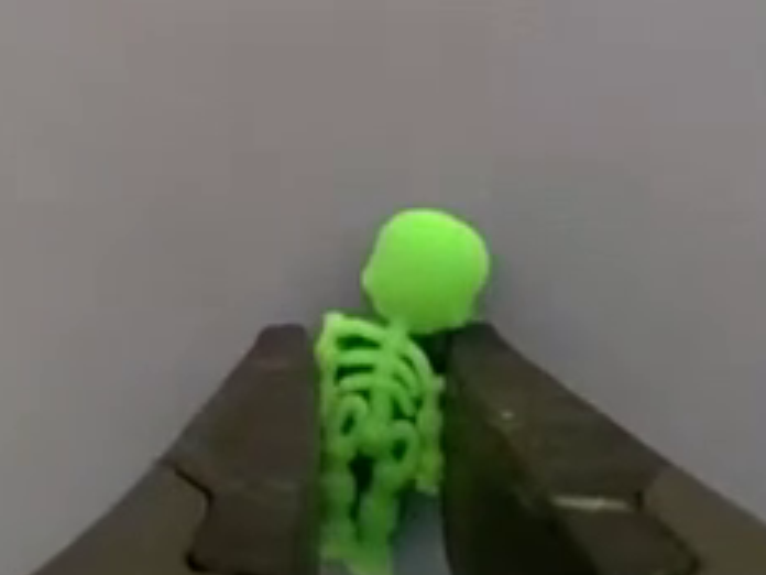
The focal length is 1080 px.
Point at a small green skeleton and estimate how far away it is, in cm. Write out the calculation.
Location: (424, 279)
Opposite edges: (344, 562), (423, 211)
Size in the image = √((423 - 344)² + (562 - 211)²) = 360 px
Physical size ≈ 3.4 cm
Distance = focal length × physical size / size in the image = 1080 × 3.4 / 360 = 10.2 cm
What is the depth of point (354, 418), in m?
0.096
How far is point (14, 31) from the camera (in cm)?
11.5
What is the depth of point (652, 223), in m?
0.106
